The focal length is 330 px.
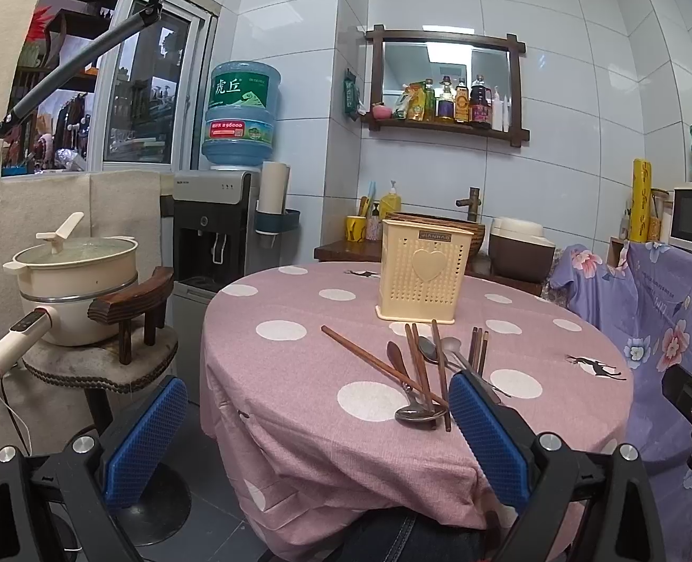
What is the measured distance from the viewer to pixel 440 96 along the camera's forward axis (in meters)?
1.221

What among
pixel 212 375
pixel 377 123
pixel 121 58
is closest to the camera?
pixel 212 375

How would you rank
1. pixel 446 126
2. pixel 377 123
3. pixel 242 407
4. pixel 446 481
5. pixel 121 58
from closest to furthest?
1. pixel 446 481
2. pixel 242 407
3. pixel 121 58
4. pixel 446 126
5. pixel 377 123

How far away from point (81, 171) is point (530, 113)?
175.8 cm

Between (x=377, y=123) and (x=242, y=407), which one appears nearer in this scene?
(x=242, y=407)

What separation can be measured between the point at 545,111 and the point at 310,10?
3.654 feet

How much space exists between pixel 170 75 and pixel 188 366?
117.5cm

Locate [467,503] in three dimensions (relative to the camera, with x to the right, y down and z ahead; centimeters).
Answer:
(10.6, 18.3, 20.9)

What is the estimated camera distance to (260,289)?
0.611m

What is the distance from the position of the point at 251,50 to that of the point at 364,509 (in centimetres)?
153.2

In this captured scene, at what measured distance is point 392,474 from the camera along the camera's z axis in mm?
221

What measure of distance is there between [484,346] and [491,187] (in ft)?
3.635

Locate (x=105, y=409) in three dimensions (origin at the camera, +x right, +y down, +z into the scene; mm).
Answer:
(-560, 306, 563)

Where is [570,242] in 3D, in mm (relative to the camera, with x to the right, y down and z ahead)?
(1048, -179, 1237)

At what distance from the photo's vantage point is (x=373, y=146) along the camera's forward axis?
1.437 metres

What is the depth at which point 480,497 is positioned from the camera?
0.209 metres

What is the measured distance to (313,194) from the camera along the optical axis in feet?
3.808

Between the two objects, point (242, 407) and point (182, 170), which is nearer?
point (242, 407)

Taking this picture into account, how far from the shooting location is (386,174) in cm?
144.8

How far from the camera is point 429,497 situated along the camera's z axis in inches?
8.35

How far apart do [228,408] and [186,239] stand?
91.5cm

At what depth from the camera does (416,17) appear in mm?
1195
